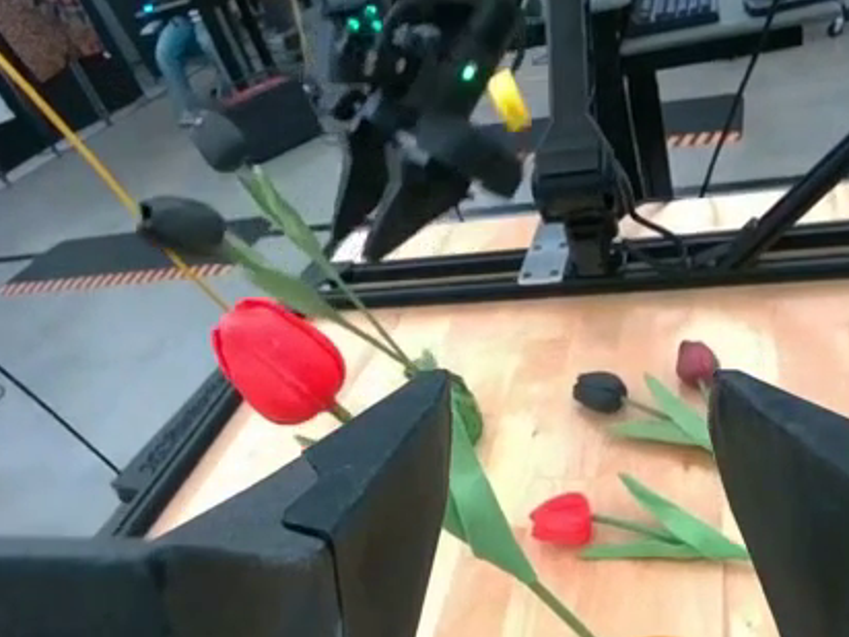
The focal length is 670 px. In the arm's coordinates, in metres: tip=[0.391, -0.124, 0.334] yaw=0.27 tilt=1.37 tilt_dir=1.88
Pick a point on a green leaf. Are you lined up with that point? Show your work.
Green leaf: pixel (672, 516)
Where the gripper would land if lowered straight down: below the image
Error right in the image ≈ 0.030 m
Error up in the image ≈ 0.223 m
Image right, in the arm's axes = (cos(yaw), sin(yaw)) = (cos(0.27), sin(0.27)) = (0.964, 0.267)
Image up, in the arm's axes = (-sin(yaw), cos(yaw)) = (-0.267, 0.964)
Move = error right × image right + error up × image up = 0.030 × (0.964, 0.267) + 0.223 × (-0.267, 0.964) = (-0.031, 0.223) m
Goal = tip + move = (0.391, -0.124) + (-0.031, 0.223) = (0.360, 0.099) m
Distance to move = √((-0.031)² + 0.223²) = 0.225 m
Lined up (within 0.02 m)? 0.225 ≥ 0.02, so no
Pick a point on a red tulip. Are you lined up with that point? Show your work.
Red tulip: pixel (279, 359)
Where the gripper would land if lowered straight down: below the image
Error right in the image ≈ -0.100 m
Error up in the image ≈ 0.092 m
Image right, in the arm's axes = (cos(yaw), sin(yaw)) = (cos(0.27), sin(0.27)) = (0.964, 0.267)
Image up, in the arm's axes = (-sin(yaw), cos(yaw)) = (-0.267, 0.964)
Move = error right × image right + error up × image up = -0.100 × (0.964, 0.267) + 0.092 × (-0.267, 0.964) = (-0.121, 0.062) m
Goal = tip + move = (0.391, -0.124) + (-0.121, 0.062) = (0.270, -0.062) m
Distance to move = √((-0.121)² + 0.062²) = 0.136 m
Lined up (within 0.02 m)? 0.136 ≥ 0.02, so no
